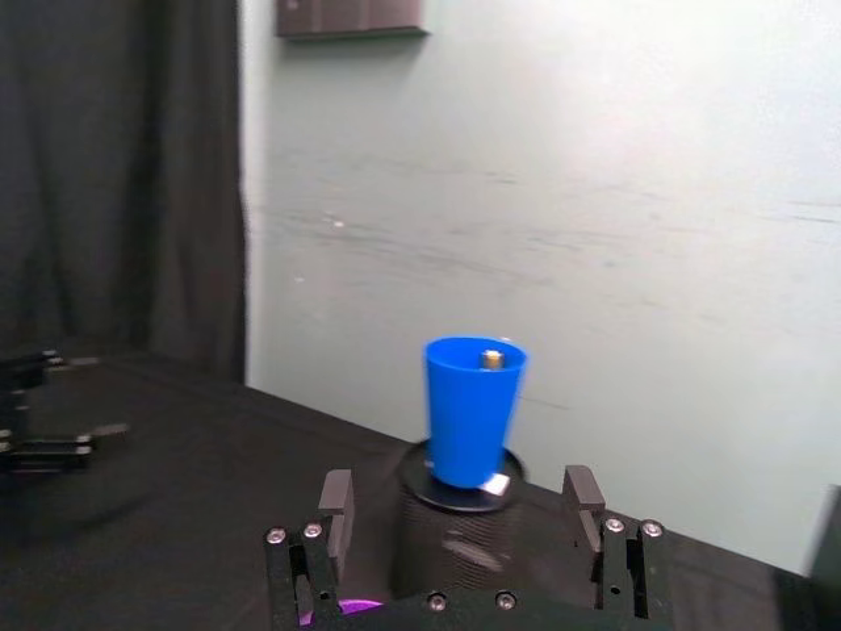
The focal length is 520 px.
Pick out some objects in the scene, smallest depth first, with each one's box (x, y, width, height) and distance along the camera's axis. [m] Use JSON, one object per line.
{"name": "blue plastic cup", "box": [424, 337, 103, 152], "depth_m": 0.293}
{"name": "black mesh cylinder", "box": [392, 443, 132, 155], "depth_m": 0.307}
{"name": "black curtain", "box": [0, 0, 244, 379], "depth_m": 0.804}

